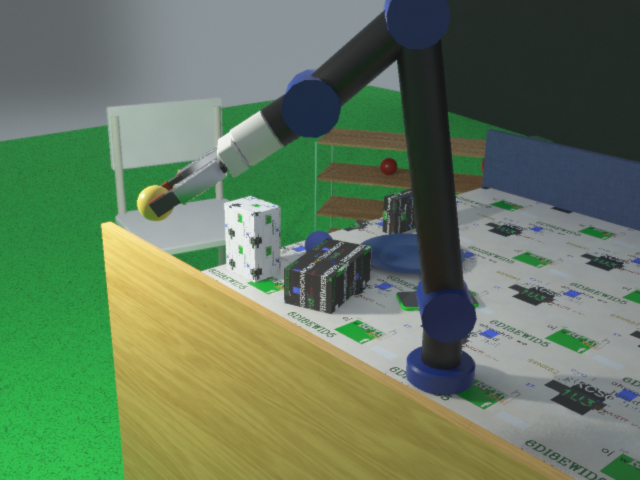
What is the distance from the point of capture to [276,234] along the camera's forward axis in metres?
1.678

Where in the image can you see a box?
(327, 275)

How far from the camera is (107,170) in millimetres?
5043

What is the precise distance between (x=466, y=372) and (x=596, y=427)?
0.209 m

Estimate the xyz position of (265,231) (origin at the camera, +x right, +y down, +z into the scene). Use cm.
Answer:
(-11.3, -1.8, 165.3)

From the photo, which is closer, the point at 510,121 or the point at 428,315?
the point at 428,315

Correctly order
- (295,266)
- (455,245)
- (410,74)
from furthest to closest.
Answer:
(295,266)
(455,245)
(410,74)

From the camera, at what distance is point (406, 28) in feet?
3.528

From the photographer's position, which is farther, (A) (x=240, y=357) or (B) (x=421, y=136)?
(A) (x=240, y=357)

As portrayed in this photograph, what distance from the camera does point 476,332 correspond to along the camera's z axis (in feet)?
4.841

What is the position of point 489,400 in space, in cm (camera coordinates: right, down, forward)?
(26.9, 25.4, 126.0)

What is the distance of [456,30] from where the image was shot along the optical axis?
657.5 centimetres

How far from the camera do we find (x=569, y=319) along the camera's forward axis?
1.531 metres

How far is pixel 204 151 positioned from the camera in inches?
116.96

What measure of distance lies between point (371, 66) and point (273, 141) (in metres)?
0.181

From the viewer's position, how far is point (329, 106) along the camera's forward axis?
45.20 inches

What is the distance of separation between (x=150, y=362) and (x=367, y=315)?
42.5cm

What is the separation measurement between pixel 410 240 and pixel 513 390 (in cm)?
65.4
